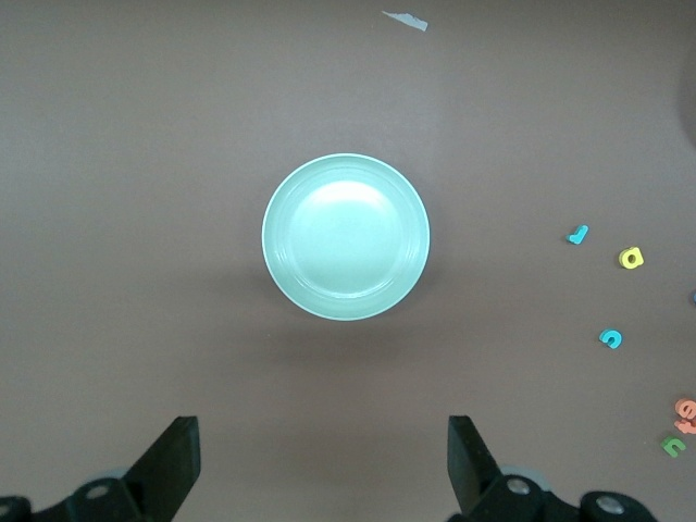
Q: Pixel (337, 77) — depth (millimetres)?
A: 494 millimetres
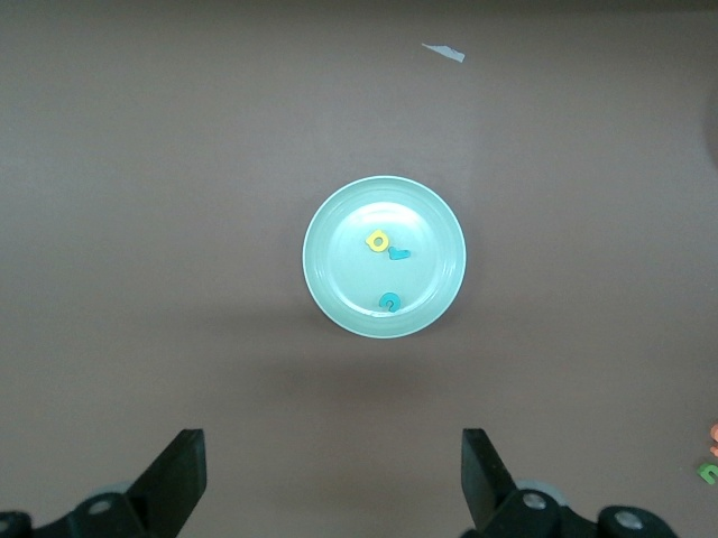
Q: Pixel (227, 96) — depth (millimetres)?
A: 531 millimetres
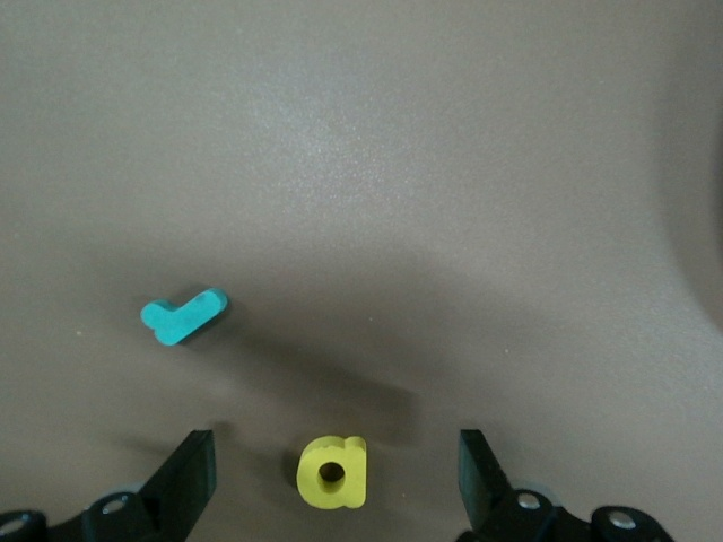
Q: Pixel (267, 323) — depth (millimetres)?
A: 158 millimetres
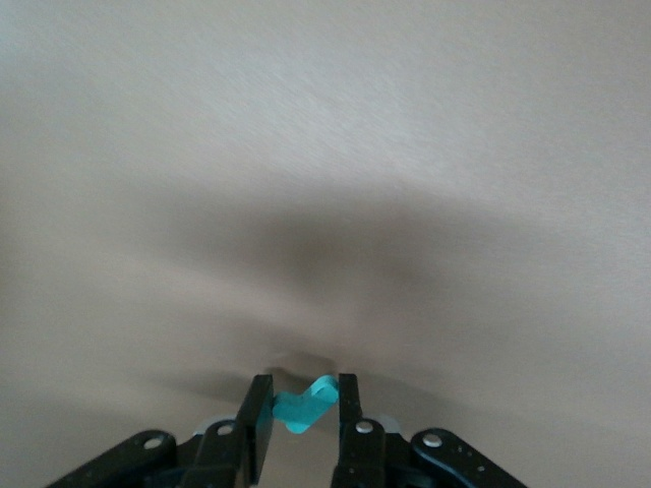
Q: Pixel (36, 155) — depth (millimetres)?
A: 155 millimetres
